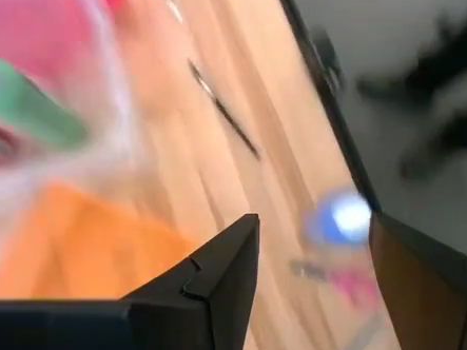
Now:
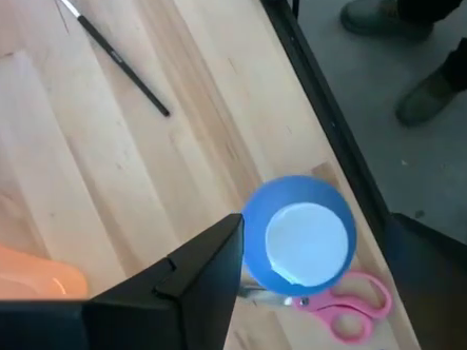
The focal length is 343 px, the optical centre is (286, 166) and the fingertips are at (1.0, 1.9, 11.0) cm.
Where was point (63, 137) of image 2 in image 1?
[195, 168]
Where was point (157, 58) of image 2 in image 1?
[253, 121]
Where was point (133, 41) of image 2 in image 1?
[241, 112]
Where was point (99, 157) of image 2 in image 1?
[215, 181]
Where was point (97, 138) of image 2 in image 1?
[215, 170]
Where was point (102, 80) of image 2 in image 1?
[221, 135]
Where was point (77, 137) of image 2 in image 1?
[203, 168]
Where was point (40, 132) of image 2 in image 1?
[182, 163]
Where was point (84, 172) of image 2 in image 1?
[206, 188]
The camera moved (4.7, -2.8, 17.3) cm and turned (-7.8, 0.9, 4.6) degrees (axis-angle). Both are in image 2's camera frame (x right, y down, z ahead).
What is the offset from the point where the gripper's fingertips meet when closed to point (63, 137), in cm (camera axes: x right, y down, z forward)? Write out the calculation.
In image 1: (195, 168)
Lens distortion: small
Without the rotation = (195, 168) rotated by (7.8, -0.9, -4.6) degrees = (187, 129)
Shift in x = 187 - 63 = 124 px
Pixels from centre = 187 - 286 = -99 px
Depth = (focal length · move right - pixels from centre · move ahead) / shift = (343 · 4.7 - (-99) · 17.3) / 124 = (1612.1 - (-1712.7)) / 124 = 3324.8 / 124 = 26.8 cm
Right of the camera ≈ -17.7 cm
Down from the camera ≈ -2.3 cm
Offset = (right, down, depth) - fingertips = (-17.7, -2.3, 26.8) - (1.0, 1.9, 11.0) = (-18.7, -4.2, 15.8) cm
Is that point where the fingertips would close? no
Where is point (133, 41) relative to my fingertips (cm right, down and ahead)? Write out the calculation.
In image 1: (241, 112)
Lens distortion: small
Without the rotation = (241, 112) rotated by (7.8, -0.9, -4.6) degrees = (228, 67)
Shift in x = 228 - 133 = 95 px
Pixels from centre = 228 - 286 = -58 px
Depth = (focal length · move right - pixels from centre · move ahead) / shift = (343 · 4.7 - (-58) · 17.3) / 95 = (1612.1 - (-1003.4)) / 95 = 2615.5 / 95 = 27.5 cm
Right of the camera ≈ -12.4 cm
Down from the camera ≈ -10.1 cm
Offset = (right, down, depth) - fingertips = (-12.4, -10.1, 27.5) - (1.0, 1.9, 11.0) = (-13.4, -12.0, 16.5) cm
Is that point where the fingertips would close? no
